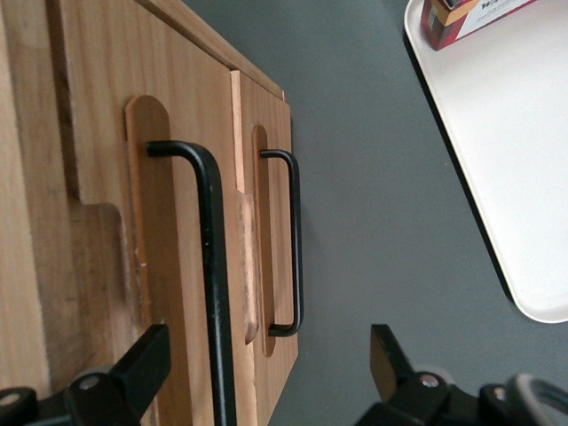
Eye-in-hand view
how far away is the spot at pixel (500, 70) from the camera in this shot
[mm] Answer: It's roughly 349 millimeters from the lens.
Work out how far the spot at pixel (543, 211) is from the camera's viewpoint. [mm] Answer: Depth: 356 millimeters.
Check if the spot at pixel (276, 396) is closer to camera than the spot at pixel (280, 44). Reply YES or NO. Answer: YES
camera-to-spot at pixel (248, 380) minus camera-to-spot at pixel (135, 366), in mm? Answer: Around 170 millimeters, I think.
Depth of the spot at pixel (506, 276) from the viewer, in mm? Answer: Somewhere near 373 millimeters.
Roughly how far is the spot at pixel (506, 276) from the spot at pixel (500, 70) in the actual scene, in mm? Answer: ~219 millimeters
